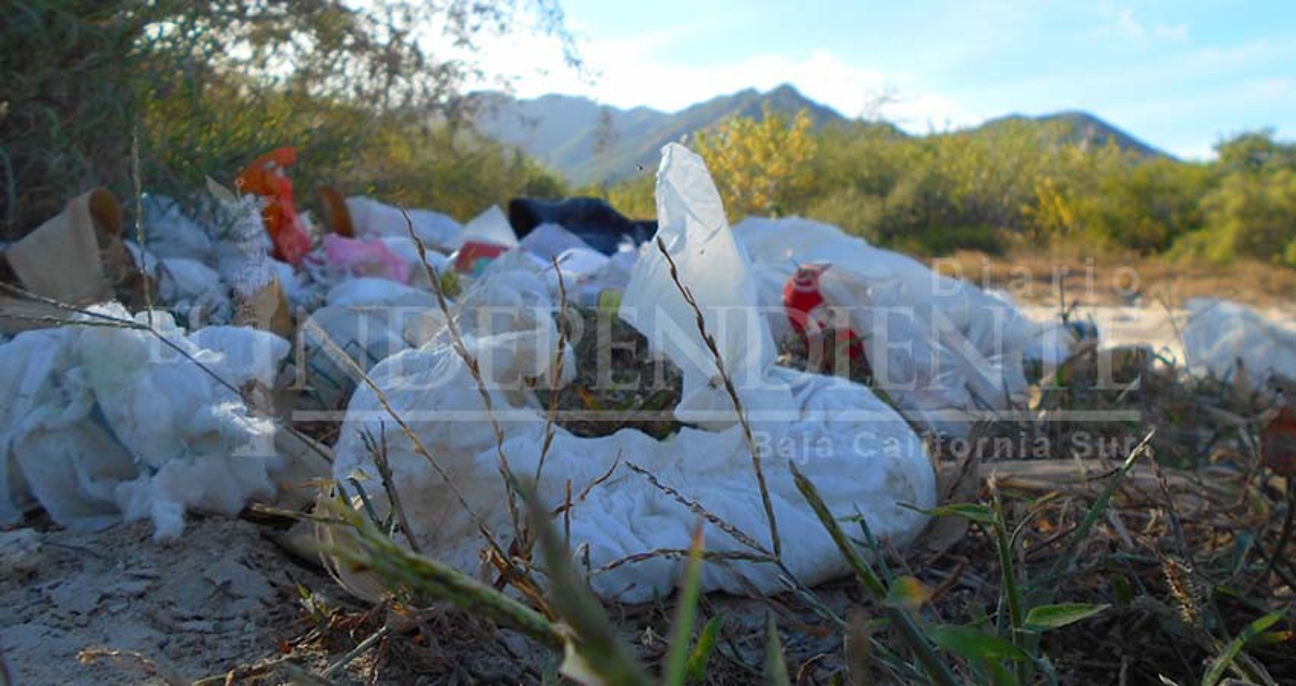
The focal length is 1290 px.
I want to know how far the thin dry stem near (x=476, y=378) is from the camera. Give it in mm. 706 millimeters
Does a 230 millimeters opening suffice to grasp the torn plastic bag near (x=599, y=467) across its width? No
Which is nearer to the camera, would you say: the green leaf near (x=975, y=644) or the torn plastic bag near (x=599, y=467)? The green leaf
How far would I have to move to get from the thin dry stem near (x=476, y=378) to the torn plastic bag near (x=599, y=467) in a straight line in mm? 272 millimeters
